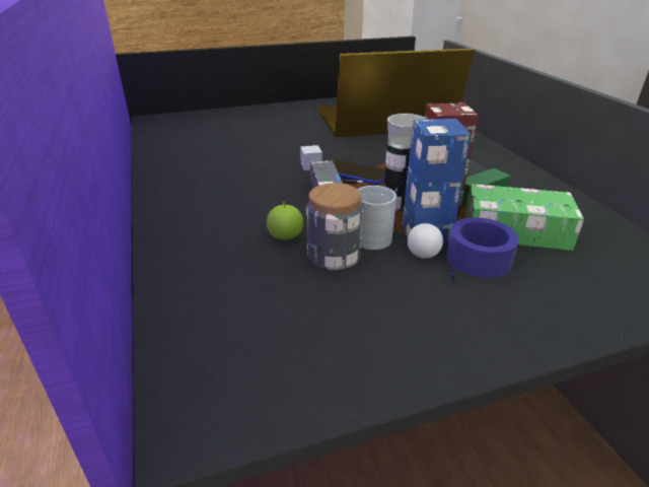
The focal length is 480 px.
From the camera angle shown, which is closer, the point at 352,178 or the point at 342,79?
the point at 352,178

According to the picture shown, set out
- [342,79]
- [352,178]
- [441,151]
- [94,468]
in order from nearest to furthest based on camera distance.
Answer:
[94,468]
[441,151]
[352,178]
[342,79]

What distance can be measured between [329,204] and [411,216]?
180 millimetres

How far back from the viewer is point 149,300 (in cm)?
69.5

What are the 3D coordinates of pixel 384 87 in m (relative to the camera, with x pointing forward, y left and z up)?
(1.180, -0.149, 0.385)

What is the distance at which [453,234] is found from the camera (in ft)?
2.496

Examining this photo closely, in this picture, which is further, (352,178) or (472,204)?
(352,178)

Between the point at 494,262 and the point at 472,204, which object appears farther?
the point at 472,204

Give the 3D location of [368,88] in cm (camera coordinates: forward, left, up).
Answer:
(117.2, -10.8, 38.0)

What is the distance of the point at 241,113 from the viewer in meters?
1.409

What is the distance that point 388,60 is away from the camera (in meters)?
1.133

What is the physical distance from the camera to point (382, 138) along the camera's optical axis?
1.244 metres

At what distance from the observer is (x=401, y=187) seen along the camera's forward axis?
88.4cm

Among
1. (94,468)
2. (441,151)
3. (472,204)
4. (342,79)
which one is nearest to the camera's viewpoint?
(94,468)

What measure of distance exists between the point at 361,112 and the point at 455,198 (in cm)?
52.2

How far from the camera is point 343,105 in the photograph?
1.187 meters

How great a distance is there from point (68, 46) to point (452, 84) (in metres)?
0.915

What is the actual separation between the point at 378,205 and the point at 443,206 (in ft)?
0.363

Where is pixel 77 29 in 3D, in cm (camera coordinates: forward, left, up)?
(67.8, 35.1, 30.3)

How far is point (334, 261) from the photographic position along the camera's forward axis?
742 millimetres

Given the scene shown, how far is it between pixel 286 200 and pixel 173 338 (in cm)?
40.6

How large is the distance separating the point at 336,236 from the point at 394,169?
0.736 feet

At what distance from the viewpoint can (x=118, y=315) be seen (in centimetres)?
58.7
